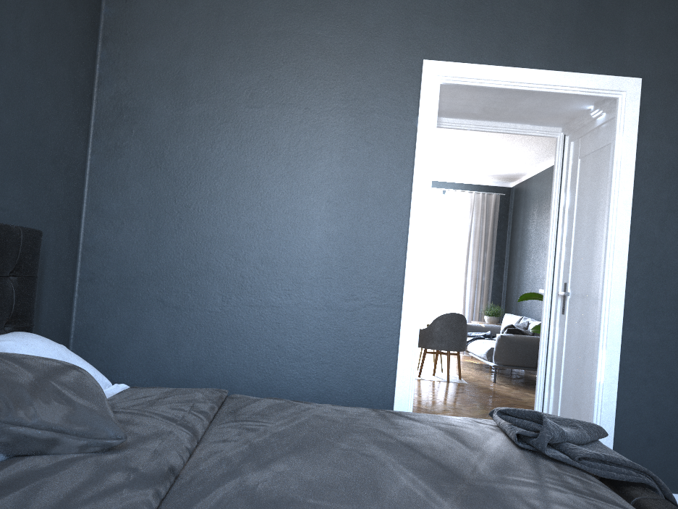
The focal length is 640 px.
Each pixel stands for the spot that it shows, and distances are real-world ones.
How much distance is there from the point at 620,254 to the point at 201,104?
7.83ft

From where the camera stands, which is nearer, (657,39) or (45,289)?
(45,289)

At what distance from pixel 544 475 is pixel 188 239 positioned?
2.39 m

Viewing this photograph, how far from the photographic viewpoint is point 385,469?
1516 mm

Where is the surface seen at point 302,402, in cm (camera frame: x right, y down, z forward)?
(-14, 55, 237)

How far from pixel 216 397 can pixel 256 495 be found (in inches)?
41.4

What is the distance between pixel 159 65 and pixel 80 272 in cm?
120

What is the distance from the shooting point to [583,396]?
12.5 ft

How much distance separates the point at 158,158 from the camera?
3.47 m

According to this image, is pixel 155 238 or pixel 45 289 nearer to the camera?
pixel 45 289

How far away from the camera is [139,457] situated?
1.39m

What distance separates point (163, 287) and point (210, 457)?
202cm

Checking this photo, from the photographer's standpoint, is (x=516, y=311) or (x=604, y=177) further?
(x=516, y=311)

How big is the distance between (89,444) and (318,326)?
210 centimetres

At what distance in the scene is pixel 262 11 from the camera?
11.5ft

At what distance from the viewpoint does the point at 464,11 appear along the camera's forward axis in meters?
3.52

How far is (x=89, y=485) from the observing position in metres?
1.19

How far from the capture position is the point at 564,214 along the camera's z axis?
434 cm

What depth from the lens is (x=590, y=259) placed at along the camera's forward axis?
3898mm

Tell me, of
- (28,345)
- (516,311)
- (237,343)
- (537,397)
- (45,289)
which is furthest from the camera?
(516,311)

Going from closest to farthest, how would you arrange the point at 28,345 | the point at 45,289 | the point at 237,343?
1. the point at 28,345
2. the point at 45,289
3. the point at 237,343

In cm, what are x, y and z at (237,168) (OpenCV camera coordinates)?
(-55, -46, 347)

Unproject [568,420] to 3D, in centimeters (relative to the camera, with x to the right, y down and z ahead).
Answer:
(73, 53, 204)
